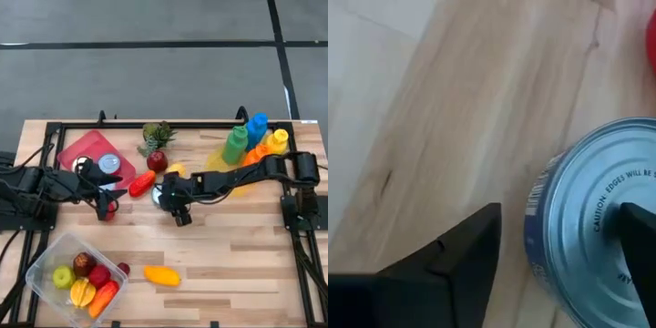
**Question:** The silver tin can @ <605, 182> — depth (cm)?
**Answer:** approximately 10.8 cm

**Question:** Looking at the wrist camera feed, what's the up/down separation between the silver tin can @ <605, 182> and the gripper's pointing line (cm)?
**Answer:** 1.2 cm up

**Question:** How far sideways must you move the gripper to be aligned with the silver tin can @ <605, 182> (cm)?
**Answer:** 1.6 cm right

